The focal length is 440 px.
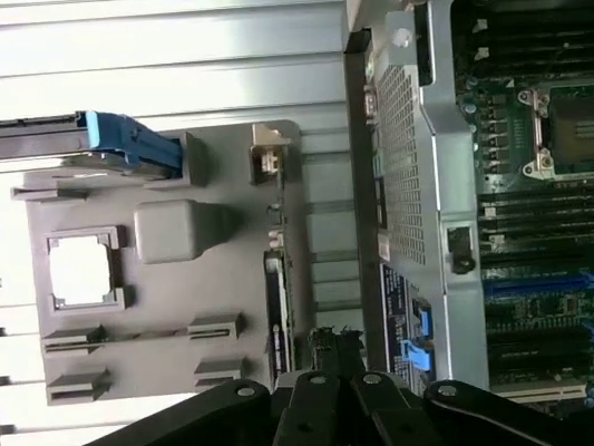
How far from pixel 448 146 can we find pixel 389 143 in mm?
92

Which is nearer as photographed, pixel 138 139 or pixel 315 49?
pixel 138 139

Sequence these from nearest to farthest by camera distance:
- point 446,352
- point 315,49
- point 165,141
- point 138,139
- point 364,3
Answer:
point 446,352 → point 138,139 → point 364,3 → point 165,141 → point 315,49

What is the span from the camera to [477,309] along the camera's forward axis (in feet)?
0.60

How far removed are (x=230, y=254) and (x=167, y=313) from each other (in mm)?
67

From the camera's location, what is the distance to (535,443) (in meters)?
0.08

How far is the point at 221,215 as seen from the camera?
32.7cm

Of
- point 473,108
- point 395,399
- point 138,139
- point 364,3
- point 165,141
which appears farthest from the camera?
point 473,108

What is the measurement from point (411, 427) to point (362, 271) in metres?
0.25

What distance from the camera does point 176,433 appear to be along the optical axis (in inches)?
3.40

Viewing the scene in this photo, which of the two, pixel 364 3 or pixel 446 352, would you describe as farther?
pixel 364 3

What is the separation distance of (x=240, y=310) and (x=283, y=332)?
82mm

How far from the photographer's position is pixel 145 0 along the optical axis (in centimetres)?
34.6

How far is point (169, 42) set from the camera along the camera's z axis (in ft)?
1.14

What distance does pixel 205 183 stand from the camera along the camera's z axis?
13.48 inches

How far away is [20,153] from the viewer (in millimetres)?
196

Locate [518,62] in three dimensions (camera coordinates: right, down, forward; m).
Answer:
(0.168, -0.121, 0.323)

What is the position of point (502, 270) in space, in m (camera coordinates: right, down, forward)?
(0.157, 0.036, 0.329)

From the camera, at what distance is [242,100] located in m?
0.35

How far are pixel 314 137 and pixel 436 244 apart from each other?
0.601ft

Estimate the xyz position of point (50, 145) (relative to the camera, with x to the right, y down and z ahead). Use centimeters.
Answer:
(-10.9, -3.4, 19.6)

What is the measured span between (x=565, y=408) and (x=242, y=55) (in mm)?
375

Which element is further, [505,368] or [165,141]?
[505,368]
